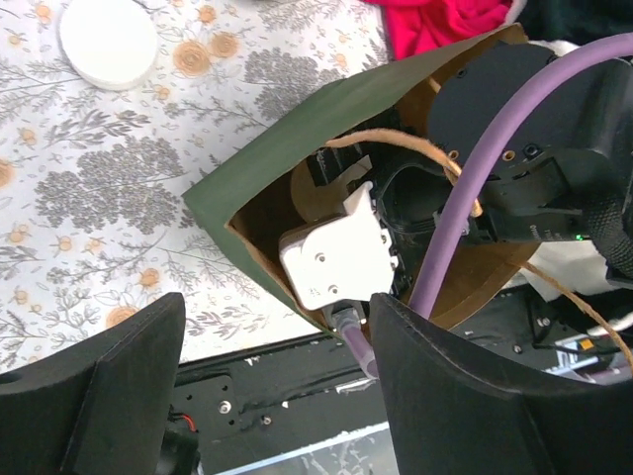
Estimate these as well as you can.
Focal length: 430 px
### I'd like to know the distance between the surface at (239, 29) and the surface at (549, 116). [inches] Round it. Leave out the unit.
17

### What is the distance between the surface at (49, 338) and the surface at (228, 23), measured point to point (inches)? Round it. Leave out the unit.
16

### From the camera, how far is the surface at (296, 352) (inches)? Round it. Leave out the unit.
20

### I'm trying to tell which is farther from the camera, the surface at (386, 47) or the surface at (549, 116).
surface at (386, 47)

